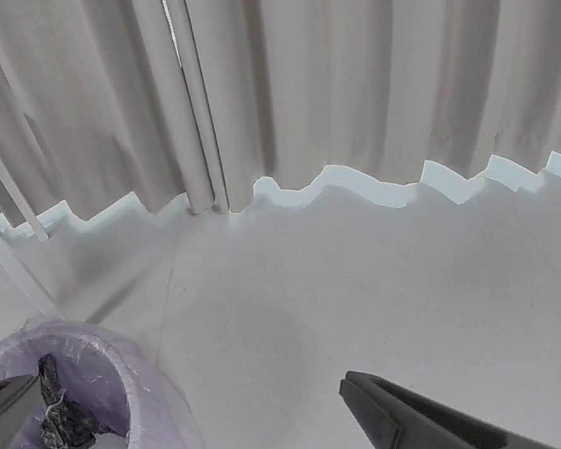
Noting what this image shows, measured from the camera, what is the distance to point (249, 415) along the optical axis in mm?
452

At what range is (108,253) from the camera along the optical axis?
69.9 cm

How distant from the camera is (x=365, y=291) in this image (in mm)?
615

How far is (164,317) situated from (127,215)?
1.154ft

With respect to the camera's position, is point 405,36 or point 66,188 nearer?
point 405,36

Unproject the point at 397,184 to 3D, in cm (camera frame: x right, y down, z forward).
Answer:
(30.0, -9.7, 84.3)

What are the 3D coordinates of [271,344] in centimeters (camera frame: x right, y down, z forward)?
(-1.0, 20.1, 53.9)

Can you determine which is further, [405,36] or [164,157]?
[164,157]

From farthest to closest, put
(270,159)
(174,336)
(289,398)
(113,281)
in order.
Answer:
(270,159) > (113,281) > (174,336) > (289,398)

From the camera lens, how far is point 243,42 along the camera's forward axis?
0.572 metres

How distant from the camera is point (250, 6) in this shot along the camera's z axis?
21.15 inches

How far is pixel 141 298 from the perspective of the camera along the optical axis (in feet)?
1.990

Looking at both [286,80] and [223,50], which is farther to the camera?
[286,80]

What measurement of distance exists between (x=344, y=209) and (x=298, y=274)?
0.219 m

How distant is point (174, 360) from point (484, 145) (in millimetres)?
792

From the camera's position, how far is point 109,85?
1.752 feet

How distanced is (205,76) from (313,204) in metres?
0.397

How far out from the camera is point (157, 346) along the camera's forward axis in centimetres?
53.2

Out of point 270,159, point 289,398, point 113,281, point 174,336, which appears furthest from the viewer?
point 270,159

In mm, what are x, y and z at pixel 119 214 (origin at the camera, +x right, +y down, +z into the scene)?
(-428, -26, 804)

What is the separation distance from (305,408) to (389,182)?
533 millimetres

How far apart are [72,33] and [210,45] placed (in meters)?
0.278

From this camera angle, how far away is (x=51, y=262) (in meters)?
0.673
